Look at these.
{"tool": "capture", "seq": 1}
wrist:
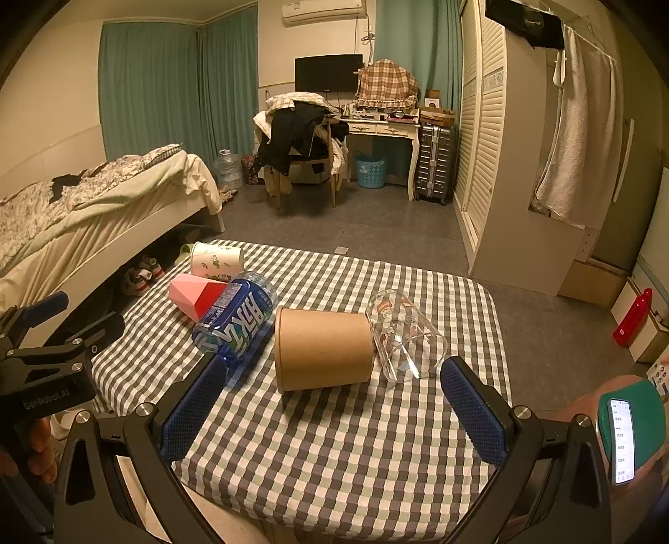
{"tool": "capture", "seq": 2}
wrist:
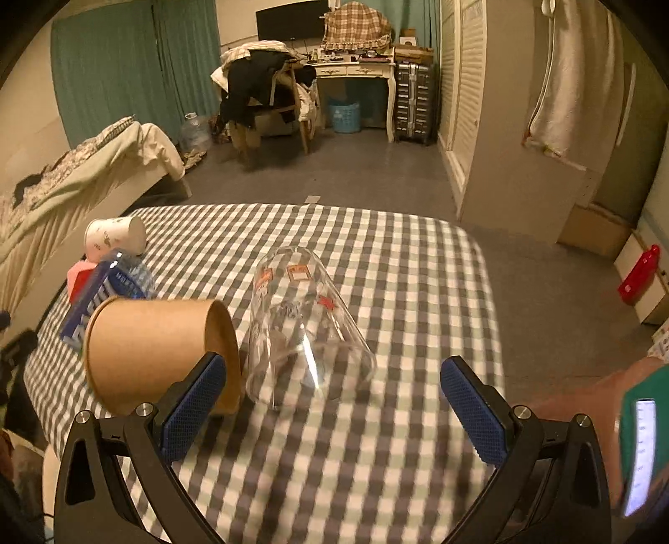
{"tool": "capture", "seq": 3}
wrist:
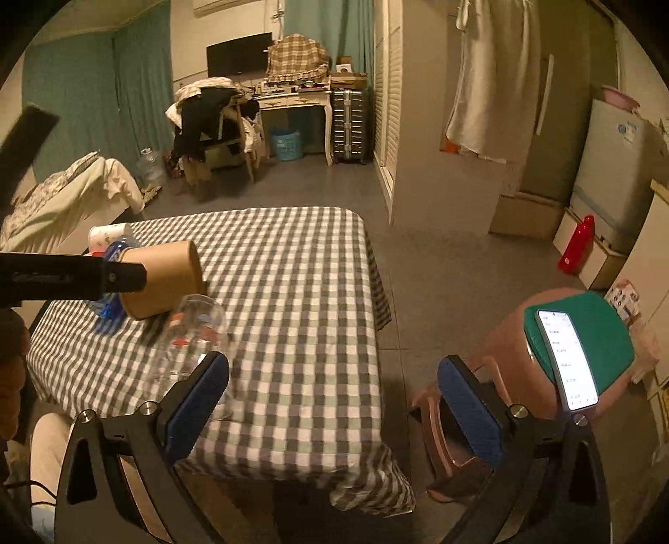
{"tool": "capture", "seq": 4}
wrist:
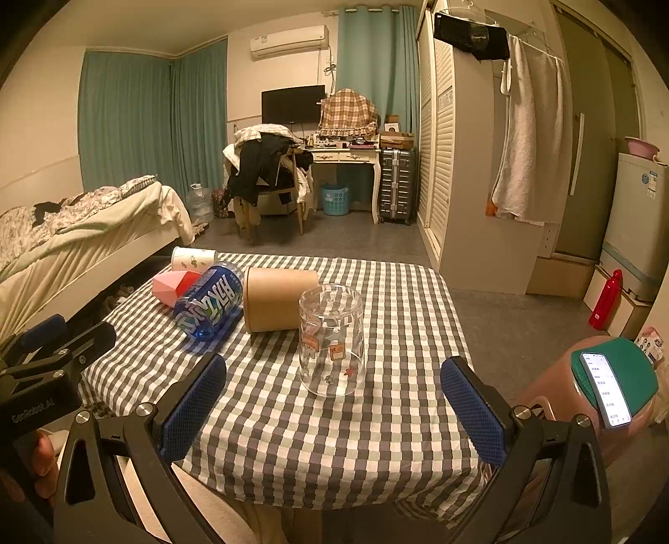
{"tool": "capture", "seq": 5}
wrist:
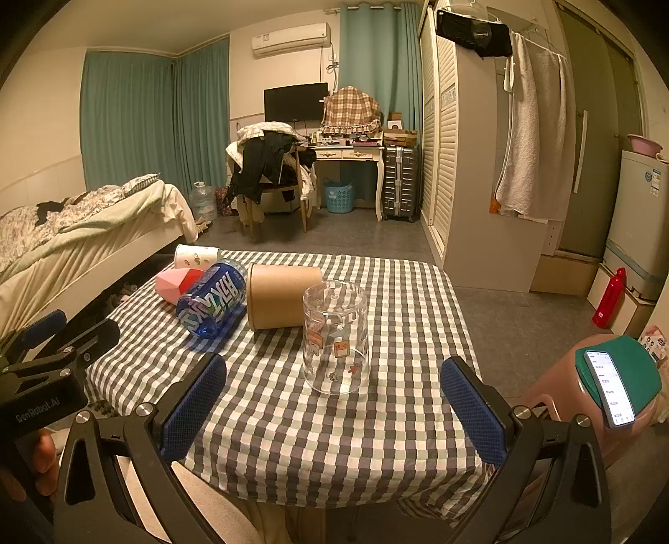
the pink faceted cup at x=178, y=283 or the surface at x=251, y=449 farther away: The pink faceted cup at x=178, y=283
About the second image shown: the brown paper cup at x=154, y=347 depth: 10.6 cm
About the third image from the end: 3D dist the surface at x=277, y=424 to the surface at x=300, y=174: 214.9 cm
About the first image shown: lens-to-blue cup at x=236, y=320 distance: 26.2 cm
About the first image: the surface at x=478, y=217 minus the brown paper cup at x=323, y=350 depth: 118.1 cm
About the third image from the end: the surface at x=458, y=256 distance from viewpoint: 118.7 cm
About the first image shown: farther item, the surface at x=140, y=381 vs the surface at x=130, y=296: The surface at x=130, y=296
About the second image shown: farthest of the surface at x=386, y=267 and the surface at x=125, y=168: The surface at x=125, y=168
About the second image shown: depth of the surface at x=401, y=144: 189.3 cm
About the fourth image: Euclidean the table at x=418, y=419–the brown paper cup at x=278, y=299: 19.3 cm
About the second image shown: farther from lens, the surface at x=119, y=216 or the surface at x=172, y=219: The surface at x=119, y=216
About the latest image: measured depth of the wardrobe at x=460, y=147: 98.6 cm
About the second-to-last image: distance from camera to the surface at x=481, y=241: 119.2 cm
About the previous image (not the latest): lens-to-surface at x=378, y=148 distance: 216.1 cm
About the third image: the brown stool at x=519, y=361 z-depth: 27.7 cm
